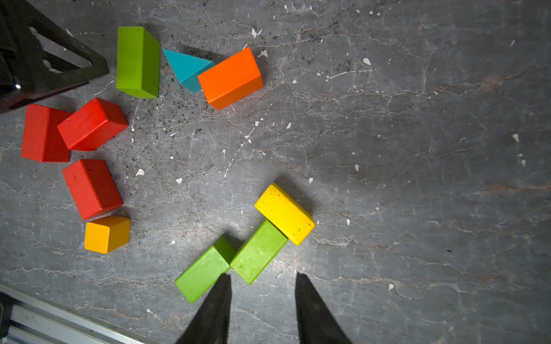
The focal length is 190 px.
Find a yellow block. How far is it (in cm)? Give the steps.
Location: (278, 207)
Edge pixels: (263, 193), (307, 235)
Size in pixels = sqrt((307 - 263)^2 + (235 - 193)^2) = 61 px
True size ≈ 5.8 cm
Distance from the camera = focal length * true size / size in pixels = 190 * 5.8 / 61 = 18.1 cm
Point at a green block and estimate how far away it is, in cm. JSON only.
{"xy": [138, 50], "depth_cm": 20.1}
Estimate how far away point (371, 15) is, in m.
0.202
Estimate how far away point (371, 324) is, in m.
0.214
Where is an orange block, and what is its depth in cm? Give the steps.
Location: (232, 79)
Edge pixels: (204, 94), (257, 66)
Size in pixels = sqrt((257 - 204)^2 + (94 - 66)^2) = 60 px
True size ≈ 5.9 cm
Distance from the camera = focal length * true size / size in pixels = 190 * 5.9 / 60 = 18.7 cm
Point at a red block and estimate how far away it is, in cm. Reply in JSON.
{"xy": [92, 125], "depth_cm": 21.2}
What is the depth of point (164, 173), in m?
0.235
